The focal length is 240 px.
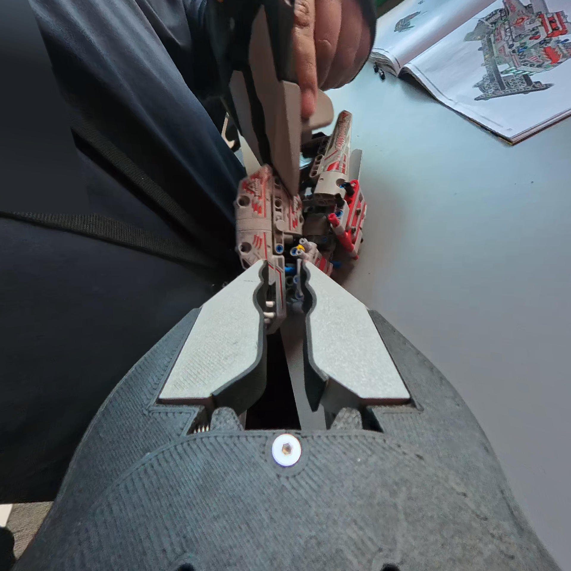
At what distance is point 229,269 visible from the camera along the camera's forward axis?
0.248m

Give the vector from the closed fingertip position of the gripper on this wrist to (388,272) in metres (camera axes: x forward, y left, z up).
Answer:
(0.029, -0.079, -0.004)

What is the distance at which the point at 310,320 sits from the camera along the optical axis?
90 mm

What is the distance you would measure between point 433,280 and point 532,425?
87 millimetres

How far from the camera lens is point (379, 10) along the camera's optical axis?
0.414 metres

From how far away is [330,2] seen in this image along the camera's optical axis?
0.508ft

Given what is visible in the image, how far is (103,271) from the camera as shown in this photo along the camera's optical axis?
0.531 feet

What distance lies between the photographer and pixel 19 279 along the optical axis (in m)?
0.131

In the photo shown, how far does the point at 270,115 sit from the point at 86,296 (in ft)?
0.545

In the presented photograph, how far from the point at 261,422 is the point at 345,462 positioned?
0.149m

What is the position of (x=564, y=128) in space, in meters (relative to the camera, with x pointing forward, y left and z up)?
(0.167, -0.195, 0.110)

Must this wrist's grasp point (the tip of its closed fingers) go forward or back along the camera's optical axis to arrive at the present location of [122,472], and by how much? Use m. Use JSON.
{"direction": "back", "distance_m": 0.103}

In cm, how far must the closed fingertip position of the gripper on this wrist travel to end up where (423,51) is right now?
33.7

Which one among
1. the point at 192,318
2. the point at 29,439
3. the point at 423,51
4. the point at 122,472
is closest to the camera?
the point at 122,472

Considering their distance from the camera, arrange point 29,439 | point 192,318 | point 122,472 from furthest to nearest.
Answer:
point 29,439 > point 192,318 > point 122,472

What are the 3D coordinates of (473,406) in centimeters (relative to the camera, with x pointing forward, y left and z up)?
(12.4, -9.7, -6.3)

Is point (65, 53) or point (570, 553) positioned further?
point (65, 53)

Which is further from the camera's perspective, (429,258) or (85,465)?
(429,258)

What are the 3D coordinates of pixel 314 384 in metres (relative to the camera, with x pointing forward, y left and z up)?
(0.073, -0.009, -0.030)

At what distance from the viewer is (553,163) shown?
6.30 inches

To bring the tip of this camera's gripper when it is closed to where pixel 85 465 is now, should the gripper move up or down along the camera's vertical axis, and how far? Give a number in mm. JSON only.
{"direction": "down", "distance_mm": 52}

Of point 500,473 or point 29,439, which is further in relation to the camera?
point 29,439

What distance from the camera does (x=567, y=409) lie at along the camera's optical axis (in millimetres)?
108

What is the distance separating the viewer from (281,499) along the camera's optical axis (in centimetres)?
4.3

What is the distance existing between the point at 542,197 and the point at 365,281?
120 millimetres

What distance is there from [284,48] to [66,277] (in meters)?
0.186
